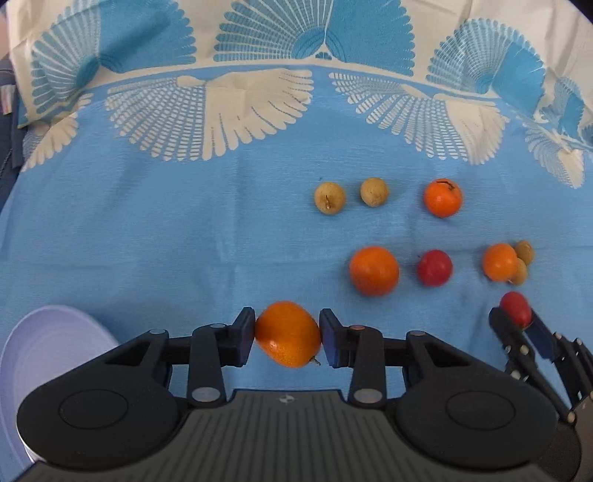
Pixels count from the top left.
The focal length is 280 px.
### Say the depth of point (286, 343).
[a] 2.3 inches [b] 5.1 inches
b

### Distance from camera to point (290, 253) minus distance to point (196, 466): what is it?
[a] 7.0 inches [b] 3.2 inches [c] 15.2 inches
a

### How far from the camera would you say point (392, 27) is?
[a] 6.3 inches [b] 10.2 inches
b

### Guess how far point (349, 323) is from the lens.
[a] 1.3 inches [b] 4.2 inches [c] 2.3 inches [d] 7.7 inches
d

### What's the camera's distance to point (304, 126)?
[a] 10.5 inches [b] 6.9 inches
a

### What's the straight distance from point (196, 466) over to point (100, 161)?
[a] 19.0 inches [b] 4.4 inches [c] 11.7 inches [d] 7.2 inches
c

